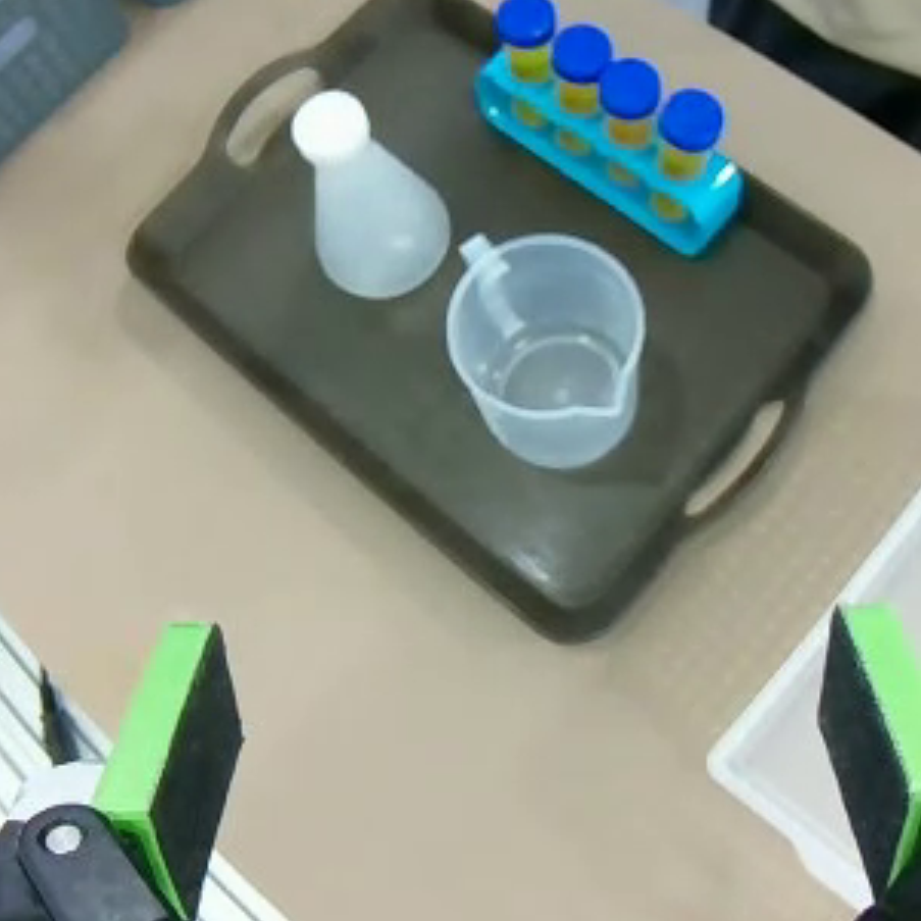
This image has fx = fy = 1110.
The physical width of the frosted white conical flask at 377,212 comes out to 6cm.
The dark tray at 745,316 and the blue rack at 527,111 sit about 18cm from each other.
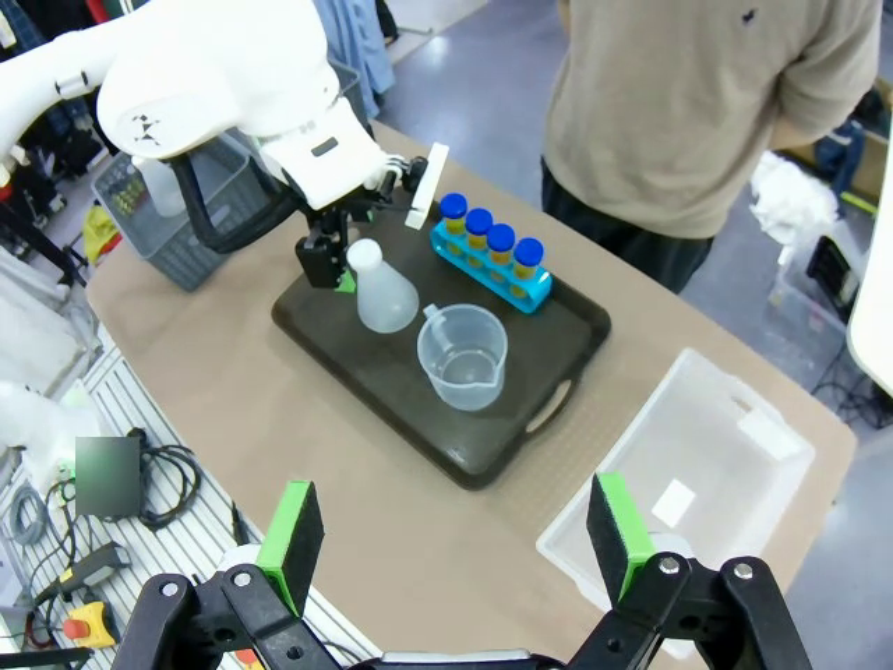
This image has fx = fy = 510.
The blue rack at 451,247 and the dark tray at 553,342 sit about 19cm from each other.
